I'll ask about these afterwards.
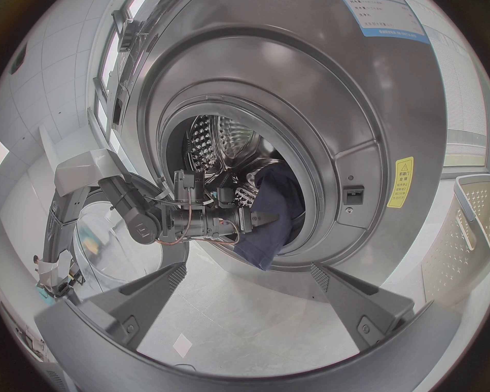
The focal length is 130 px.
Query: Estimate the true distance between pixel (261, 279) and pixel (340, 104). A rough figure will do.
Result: About 521 mm.
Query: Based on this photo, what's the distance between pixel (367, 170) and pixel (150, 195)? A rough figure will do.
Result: About 402 mm.
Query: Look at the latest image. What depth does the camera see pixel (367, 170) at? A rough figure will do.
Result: About 94 mm.
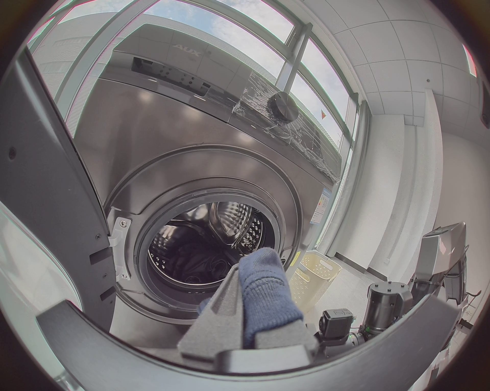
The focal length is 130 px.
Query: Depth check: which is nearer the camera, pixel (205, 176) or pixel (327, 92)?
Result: Pixel (205, 176).
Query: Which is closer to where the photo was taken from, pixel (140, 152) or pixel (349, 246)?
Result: Pixel (140, 152).
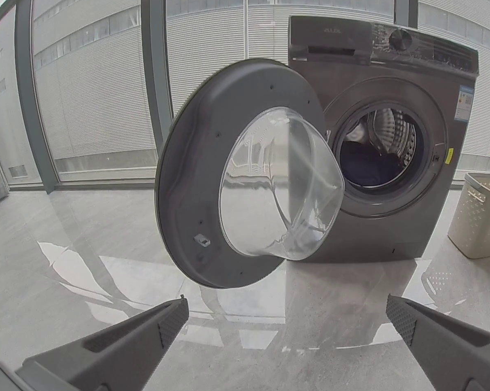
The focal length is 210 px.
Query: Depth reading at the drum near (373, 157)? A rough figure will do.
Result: About 687 mm.
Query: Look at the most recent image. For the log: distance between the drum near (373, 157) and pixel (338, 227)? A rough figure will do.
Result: About 299 mm.
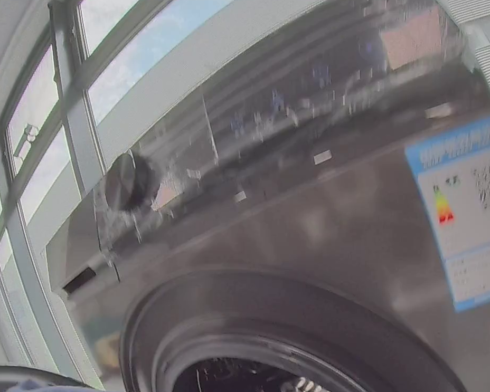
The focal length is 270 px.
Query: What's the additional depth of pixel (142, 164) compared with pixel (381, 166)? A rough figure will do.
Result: About 100 mm.
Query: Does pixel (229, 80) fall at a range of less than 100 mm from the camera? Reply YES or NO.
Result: NO.
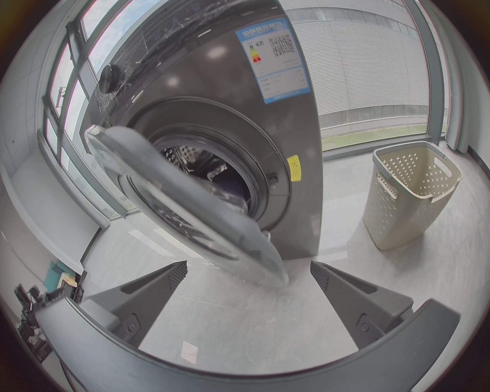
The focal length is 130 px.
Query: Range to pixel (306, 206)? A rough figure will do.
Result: About 291 mm.
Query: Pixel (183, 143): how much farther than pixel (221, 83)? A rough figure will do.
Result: About 75 mm.
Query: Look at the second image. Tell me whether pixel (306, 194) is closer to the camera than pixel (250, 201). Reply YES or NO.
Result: NO.
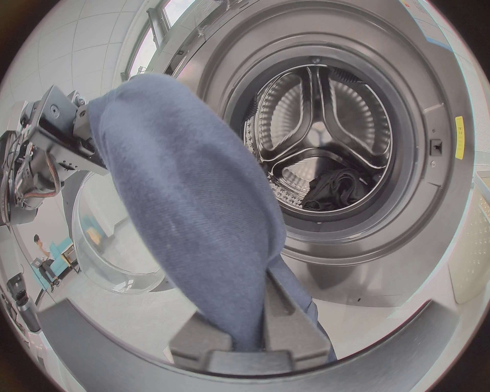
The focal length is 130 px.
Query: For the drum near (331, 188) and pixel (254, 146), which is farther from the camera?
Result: Pixel (254, 146).
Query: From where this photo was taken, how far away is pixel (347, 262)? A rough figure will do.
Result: About 215 mm.
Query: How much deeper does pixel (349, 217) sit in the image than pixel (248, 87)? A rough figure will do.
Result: About 54 mm.
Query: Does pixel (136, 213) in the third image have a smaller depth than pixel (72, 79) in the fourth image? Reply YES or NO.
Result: YES.
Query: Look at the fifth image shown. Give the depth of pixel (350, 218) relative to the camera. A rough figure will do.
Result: About 556 mm.
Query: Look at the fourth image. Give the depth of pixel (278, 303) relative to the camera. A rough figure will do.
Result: About 206 mm.
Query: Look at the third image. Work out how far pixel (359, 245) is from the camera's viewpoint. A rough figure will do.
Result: About 707 mm.
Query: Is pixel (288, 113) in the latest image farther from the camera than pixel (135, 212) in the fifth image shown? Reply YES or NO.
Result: NO.
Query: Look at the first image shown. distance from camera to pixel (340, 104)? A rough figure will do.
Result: About 77 mm.
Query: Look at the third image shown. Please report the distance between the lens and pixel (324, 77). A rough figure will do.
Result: About 471 mm.
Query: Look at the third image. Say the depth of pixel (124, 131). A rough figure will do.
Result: About 1472 mm.
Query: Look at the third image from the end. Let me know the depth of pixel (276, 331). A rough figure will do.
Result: About 211 mm.
